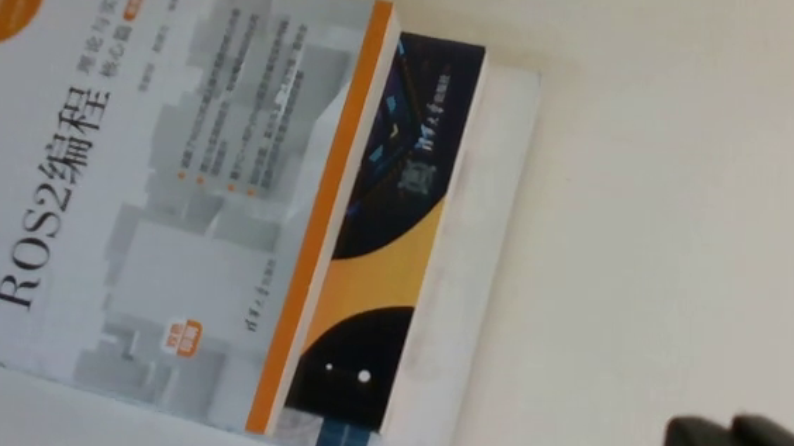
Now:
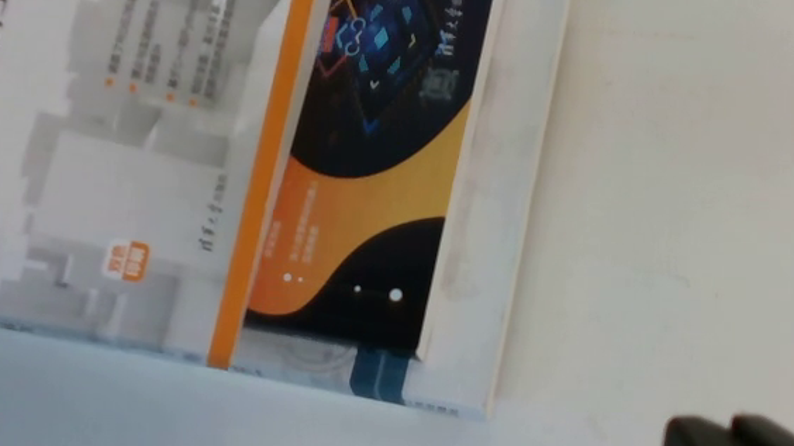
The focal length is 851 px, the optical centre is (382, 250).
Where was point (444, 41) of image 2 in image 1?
[424, 135]
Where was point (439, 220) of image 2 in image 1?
[410, 308]
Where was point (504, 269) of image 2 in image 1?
[463, 354]
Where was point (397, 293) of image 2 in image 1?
[366, 374]
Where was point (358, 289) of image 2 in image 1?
[329, 367]
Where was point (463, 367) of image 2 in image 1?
[420, 444]
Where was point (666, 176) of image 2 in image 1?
[611, 273]
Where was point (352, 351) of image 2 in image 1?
[319, 420]
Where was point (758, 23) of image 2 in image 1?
[703, 137]
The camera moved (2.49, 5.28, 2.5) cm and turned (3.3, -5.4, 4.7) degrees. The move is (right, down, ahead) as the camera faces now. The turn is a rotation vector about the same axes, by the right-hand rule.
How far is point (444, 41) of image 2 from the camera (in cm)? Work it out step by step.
Match in image 1: (424, 135)
Lens distortion: small
Without the rotation = (424, 135) rotated by (-3.3, 5.4, -4.7) degrees = (497, 177)
Shift in y = 177 - 41 = 136 px
Pixels from centre = 177 - 250 = -73 px
Depth = (focal length * move down - pixels from centre * move ahead) / shift = (851 * 5.28 - (-73) * 2.5) / 136 = (4493.28 - (-182.5)) / 136 = 4675.78 / 136 = 34.4 cm
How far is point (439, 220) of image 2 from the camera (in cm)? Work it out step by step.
Match in image 1: (410, 308)
Lens distortion: small
Without the rotation = (410, 308) rotated by (-3.3, 5.4, -4.7) degrees = (498, 352)
Shift in y = 352 - 220 = 132 px
Pixels from centre = 352 - 250 = 102 px
Depth = (focal length * move down - pixels from centre * move ahead) / shift = (851 * 5.28 - 102 * 2.5) / 132 = (4493.28 - 255) / 132 = 4238.28 / 132 = 32.1 cm
